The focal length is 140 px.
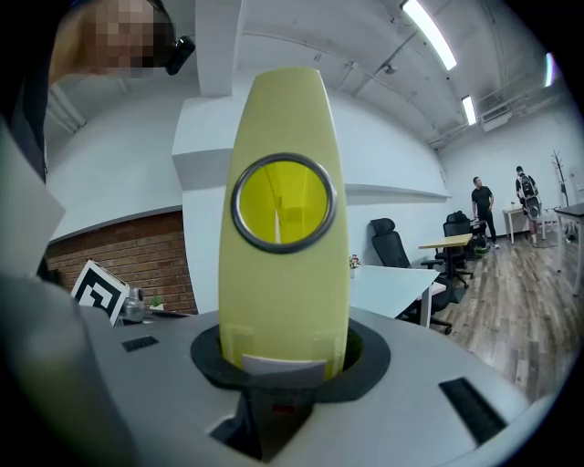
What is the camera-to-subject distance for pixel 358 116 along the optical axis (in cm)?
142.0

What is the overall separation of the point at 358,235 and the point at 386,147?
54.15 inches

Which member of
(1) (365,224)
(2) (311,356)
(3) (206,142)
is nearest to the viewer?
(2) (311,356)

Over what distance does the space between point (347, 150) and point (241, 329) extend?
152.0 cm

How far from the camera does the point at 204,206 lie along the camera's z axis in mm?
697

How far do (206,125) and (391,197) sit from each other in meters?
2.080

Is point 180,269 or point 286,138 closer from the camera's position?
point 286,138

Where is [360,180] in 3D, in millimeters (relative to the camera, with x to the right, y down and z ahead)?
(638, -484, 1164)

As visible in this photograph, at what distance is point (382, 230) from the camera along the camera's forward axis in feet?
4.256

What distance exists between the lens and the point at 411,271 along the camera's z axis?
727 mm

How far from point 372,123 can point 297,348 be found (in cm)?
246.8

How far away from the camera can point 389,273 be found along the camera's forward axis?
2.702 feet

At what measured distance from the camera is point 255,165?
0.066m

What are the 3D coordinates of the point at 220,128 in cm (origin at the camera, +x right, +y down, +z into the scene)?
(-40.3, -58.3, 61.3)

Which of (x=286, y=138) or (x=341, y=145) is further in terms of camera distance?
(x=341, y=145)

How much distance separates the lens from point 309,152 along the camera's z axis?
0.066m

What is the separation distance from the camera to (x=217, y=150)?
0.608 metres
